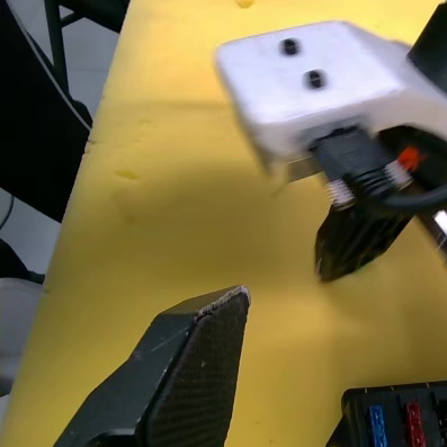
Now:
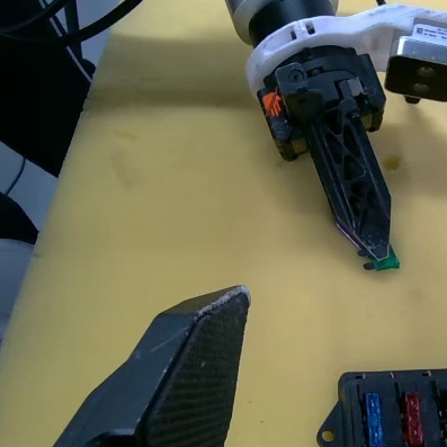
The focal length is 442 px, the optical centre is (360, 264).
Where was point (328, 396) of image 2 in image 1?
[332, 414]
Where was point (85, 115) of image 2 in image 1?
[86, 157]
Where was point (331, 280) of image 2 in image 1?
[329, 303]
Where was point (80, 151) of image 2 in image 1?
[83, 191]
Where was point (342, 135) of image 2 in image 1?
moved
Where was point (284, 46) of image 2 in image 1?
moved
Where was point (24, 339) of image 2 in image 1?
[34, 372]
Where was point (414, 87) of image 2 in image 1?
moved
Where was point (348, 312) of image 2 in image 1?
[347, 332]
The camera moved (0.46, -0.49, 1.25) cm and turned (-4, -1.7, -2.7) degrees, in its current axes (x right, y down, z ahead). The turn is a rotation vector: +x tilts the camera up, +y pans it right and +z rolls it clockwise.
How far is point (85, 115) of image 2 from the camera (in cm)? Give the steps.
Same point in image 1: (86, 157)
Lens distortion: too large to triangulate
Estimated depth ≈ 26.3 cm
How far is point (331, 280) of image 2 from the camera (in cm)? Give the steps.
Same point in image 1: (329, 303)
Lens distortion: small
Corrected for the turn = (329, 303) rotated by (4, 1.7, 2.7) degrees = (341, 271)
Parallax in x = 341 - 331 = 10 px
Pixels from centre = 341 - 360 = -19 px
Depth = (focal length × move right - pixels from centre × move ahead) / parallax = (442 × 0.46 - (-19) × 1.25) / 10 = (203.32 - (-23.75)) / 10 = 227.07 / 10 = 22.7 cm
